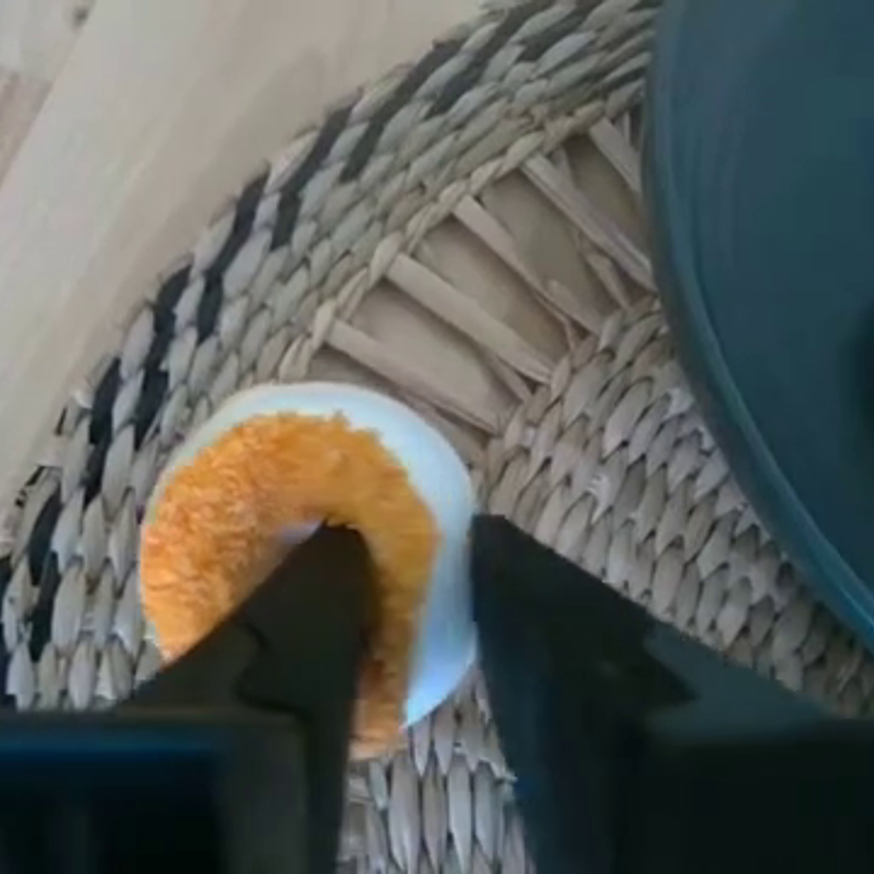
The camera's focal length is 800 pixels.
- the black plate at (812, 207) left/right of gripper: Right
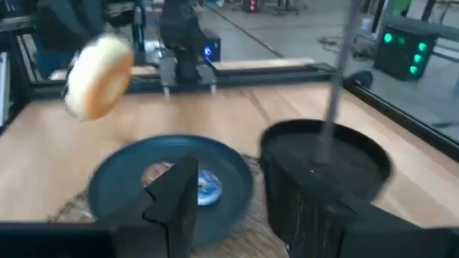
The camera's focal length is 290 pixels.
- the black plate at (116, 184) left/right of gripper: Left
